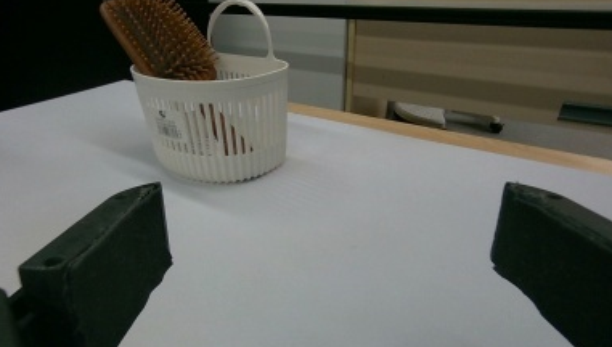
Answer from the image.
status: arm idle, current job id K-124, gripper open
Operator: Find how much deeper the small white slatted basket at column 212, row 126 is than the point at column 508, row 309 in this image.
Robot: 96 millimetres
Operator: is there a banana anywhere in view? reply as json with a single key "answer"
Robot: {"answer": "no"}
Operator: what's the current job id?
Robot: the current job id is K-124.
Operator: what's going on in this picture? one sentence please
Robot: a brown hairbrush sticks out of a white slatted basket on a white tabletop, with two dark gripper fingers at the sides of the view.
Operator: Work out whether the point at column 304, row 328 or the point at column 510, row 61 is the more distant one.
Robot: the point at column 510, row 61
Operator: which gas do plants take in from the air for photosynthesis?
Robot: carbon dioxide
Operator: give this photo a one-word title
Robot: hairbrush
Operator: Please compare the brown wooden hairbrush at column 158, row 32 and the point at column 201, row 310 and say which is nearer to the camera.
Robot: the point at column 201, row 310
